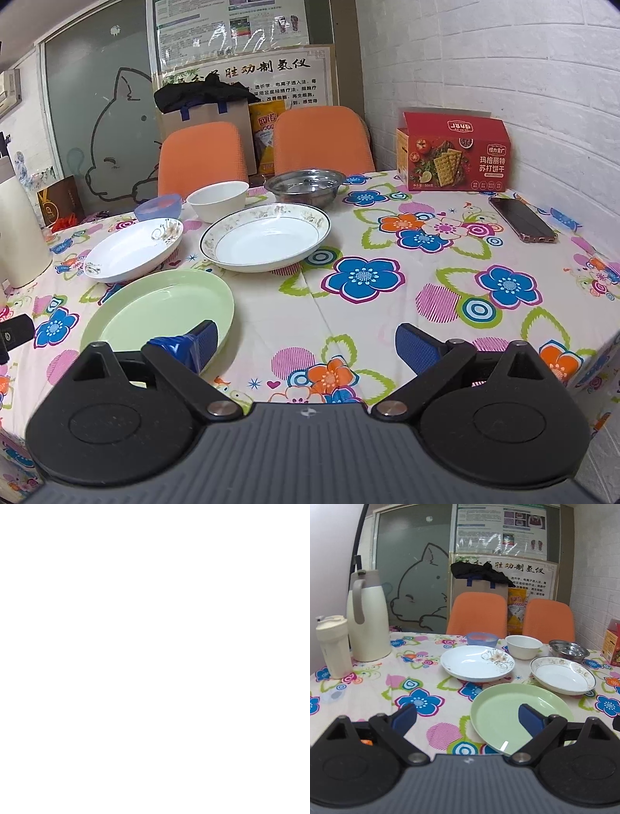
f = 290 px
Please determine how far apart the gold-rimmed white plate at <265, 236> and the point at <160, 294> are. Round it.

I'd say 7 in.

Please determine how far apart the phone at <520, 223> and the point at <555, 261> are. Round it.

I'd say 4 in.

Please determine how far apart the red cracker box at <456, 155> and the green plate at <162, 306> are. Round it.

I'd say 22 in.

Please determine how far apart the point at <150, 173> and the point at <506, 302> are. Round it.

I'd say 69 in.

